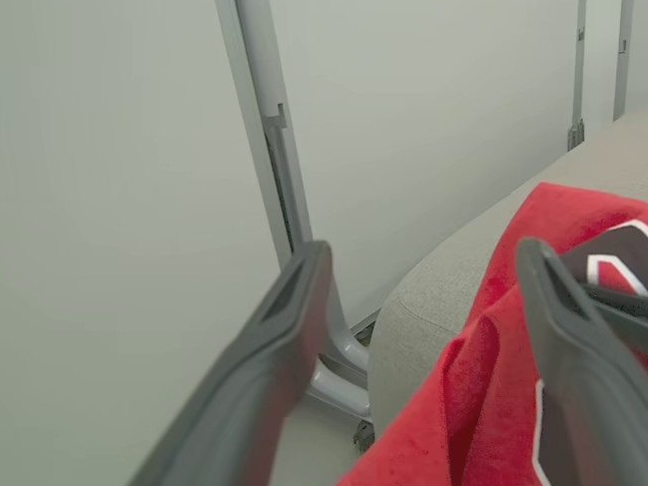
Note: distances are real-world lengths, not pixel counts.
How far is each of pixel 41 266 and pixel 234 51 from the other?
32.6cm

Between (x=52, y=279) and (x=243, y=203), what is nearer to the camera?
(x=52, y=279)

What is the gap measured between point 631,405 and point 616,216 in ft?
0.330

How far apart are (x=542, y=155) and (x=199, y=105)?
1.051 m

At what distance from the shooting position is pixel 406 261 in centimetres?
99.5

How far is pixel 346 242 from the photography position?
2.843ft

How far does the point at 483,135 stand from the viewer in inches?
42.80

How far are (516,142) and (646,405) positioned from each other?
1266 millimetres

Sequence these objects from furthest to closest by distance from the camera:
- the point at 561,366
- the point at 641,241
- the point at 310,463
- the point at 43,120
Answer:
the point at 310,463 → the point at 43,120 → the point at 641,241 → the point at 561,366

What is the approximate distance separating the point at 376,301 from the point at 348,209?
213mm

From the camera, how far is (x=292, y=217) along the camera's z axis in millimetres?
772

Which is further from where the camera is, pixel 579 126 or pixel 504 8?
pixel 579 126

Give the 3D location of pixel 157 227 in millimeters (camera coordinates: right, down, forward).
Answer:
(-191, -20, 633)

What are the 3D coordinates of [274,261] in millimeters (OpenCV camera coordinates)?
(-69, 27, 764)

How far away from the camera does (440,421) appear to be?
0.480ft

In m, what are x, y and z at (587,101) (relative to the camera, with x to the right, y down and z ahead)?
(0.818, -0.447, 1.382)

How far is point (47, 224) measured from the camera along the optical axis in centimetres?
55.5

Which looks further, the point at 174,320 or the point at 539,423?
the point at 174,320

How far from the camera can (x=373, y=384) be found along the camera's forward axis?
21.99 inches

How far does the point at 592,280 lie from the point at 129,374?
620 mm

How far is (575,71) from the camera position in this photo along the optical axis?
1.350 meters

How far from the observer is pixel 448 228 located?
108.0 cm

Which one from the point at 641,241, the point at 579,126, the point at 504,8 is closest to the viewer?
the point at 641,241
